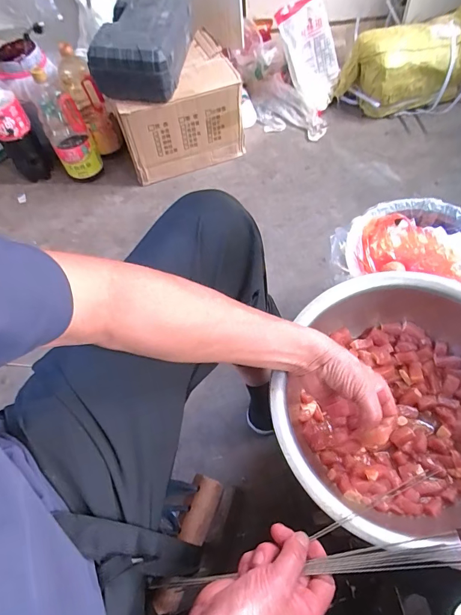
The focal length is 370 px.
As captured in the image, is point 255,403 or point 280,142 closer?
point 255,403

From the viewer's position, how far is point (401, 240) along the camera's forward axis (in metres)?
0.65

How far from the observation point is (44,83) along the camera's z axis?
40.04 inches

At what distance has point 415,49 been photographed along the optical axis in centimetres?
110.0

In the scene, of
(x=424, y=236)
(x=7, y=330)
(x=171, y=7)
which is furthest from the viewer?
(x=171, y=7)

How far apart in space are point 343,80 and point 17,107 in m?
0.95

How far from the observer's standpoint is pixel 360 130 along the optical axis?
1155mm

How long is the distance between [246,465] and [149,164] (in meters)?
0.86

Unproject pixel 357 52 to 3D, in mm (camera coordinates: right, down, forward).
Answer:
(378, -744, 1133)

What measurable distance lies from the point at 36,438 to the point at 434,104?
1334 mm

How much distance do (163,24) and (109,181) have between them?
0.43 metres

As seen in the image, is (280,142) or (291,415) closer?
(291,415)

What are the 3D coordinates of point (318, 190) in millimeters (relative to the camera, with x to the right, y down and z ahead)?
(257, -333, 1079)

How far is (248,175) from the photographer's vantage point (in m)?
1.14

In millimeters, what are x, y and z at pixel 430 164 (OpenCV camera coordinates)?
(592, -418, 1095)

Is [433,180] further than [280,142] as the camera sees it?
No

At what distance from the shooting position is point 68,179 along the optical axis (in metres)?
1.19

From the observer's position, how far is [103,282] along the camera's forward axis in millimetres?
293

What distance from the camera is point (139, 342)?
1.067 ft

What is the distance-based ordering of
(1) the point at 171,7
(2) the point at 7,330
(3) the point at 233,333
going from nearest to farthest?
(2) the point at 7,330 < (3) the point at 233,333 < (1) the point at 171,7

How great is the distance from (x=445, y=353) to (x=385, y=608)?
44.4 cm

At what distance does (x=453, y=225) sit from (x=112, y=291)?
2.039 feet

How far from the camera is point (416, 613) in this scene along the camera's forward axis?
44.7 centimetres
